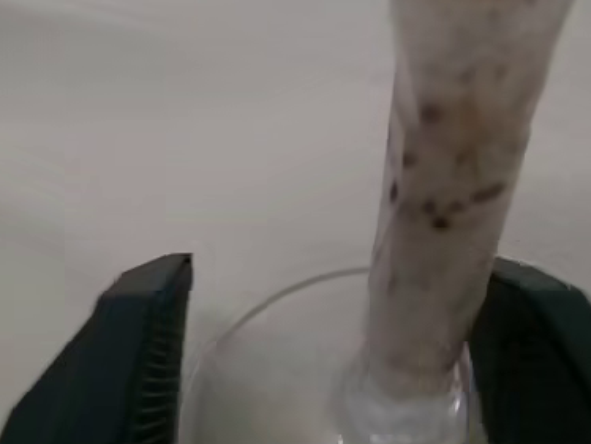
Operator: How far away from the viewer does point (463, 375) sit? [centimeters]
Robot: 9.9 cm from the camera.
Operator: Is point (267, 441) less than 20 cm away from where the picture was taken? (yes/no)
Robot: yes
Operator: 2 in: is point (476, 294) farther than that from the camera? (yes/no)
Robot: yes
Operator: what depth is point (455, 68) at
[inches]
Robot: The depth is 2.4 in.
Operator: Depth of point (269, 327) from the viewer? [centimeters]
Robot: 11.5 cm from the camera.
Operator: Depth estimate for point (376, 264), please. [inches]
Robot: Its depth is about 3.2 in.
